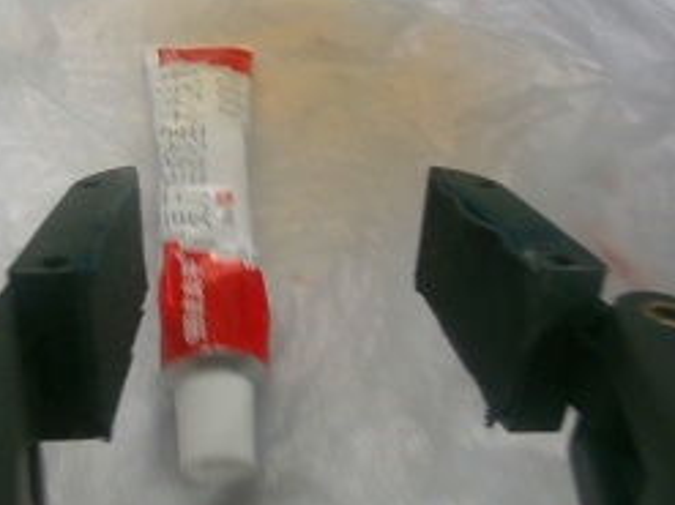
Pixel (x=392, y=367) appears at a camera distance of 135 millimetres.
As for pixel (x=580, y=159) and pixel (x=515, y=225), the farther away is pixel (x=580, y=159).
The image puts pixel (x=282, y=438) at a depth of 119 millimetres.
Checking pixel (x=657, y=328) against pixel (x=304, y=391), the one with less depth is pixel (x=657, y=328).
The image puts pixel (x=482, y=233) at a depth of 91 millimetres.
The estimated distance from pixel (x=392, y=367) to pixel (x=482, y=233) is 53 millimetres.
